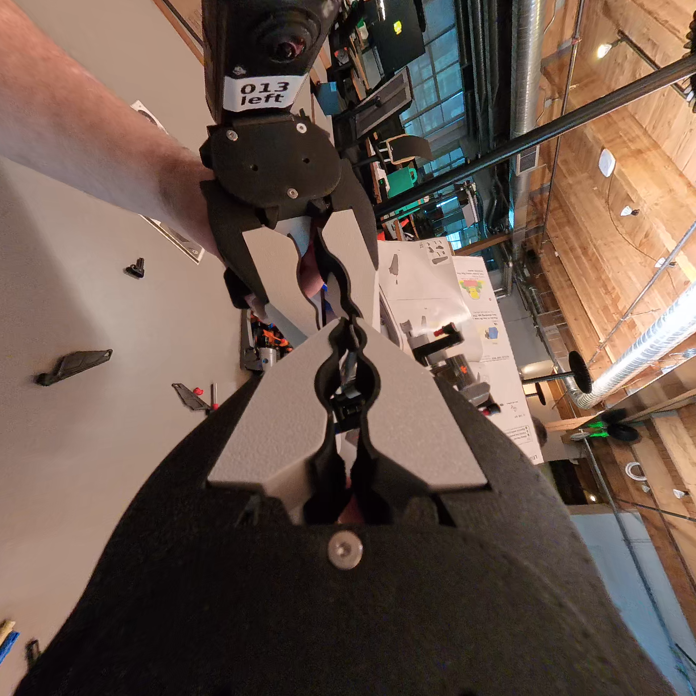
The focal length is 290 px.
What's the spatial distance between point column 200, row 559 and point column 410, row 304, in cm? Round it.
49 centimetres
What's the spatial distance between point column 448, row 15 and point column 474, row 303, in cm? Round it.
695 centimetres
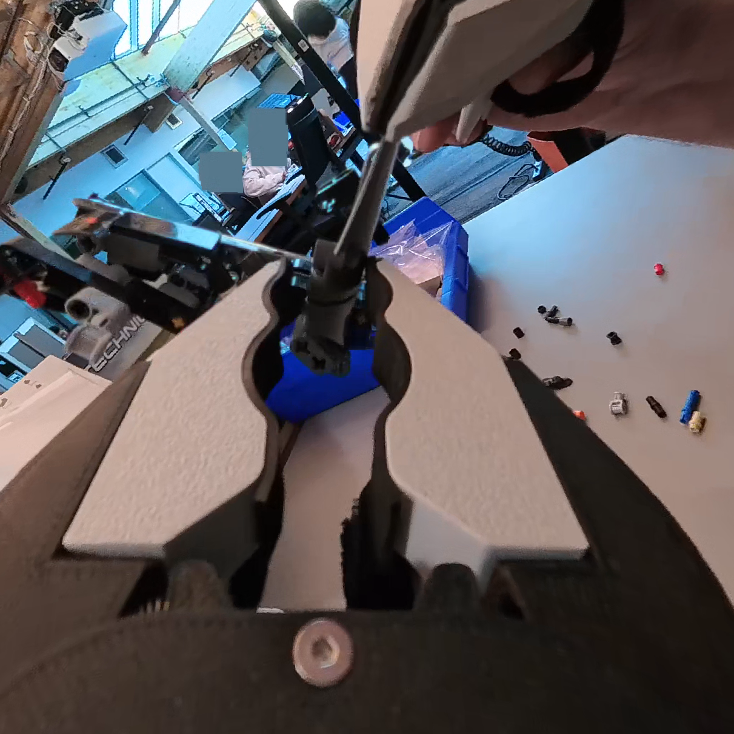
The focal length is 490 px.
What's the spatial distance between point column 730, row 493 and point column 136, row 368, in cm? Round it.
30 centimetres
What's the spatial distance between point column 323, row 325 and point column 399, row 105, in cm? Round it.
6 centimetres
